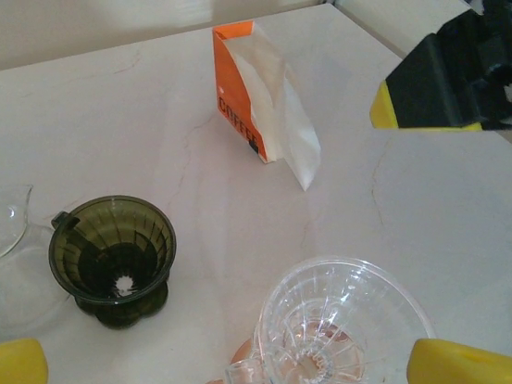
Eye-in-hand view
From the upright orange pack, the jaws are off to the left as seen in the photo.
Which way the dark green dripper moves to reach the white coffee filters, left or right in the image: right.
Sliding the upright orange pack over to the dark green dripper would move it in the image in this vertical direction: down.
